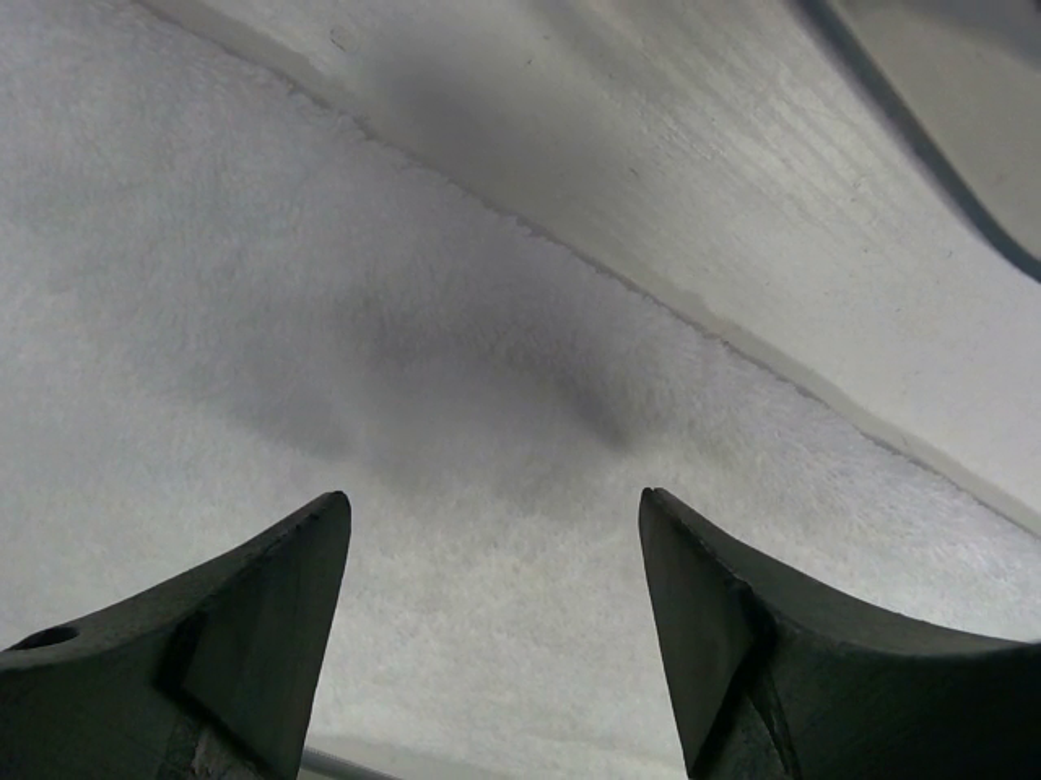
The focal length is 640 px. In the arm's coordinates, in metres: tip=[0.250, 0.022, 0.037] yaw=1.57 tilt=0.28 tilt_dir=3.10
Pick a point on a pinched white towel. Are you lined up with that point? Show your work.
Pinched white towel: pixel (262, 316)
Where the gripper would land: (497, 457)
Offset right in the picture ≈ -0.052 m
Offset up in the picture ≈ 0.039 m
Picture right, in the arm's axes = (cos(yaw), sin(yaw)) = (cos(1.57), sin(1.57)) = (0.001, 1.000)
Picture up, in the arm's axes = (-sin(yaw), cos(yaw)) = (-1.000, 0.001)
Move = offset right * picture right + offset up * picture up = -0.052 * (0.001, 1.000) + 0.039 * (-1.000, 0.001) = (-0.039, -0.052) m
Goal = tip + move = (0.250, 0.022) + (-0.039, -0.052) = (0.211, -0.030) m
Length of the move = sqrt((-0.039)^2 + (-0.052)^2) = 0.065 m
Lined up (within 0.02 m)? 0.065 >= 0.02, so no
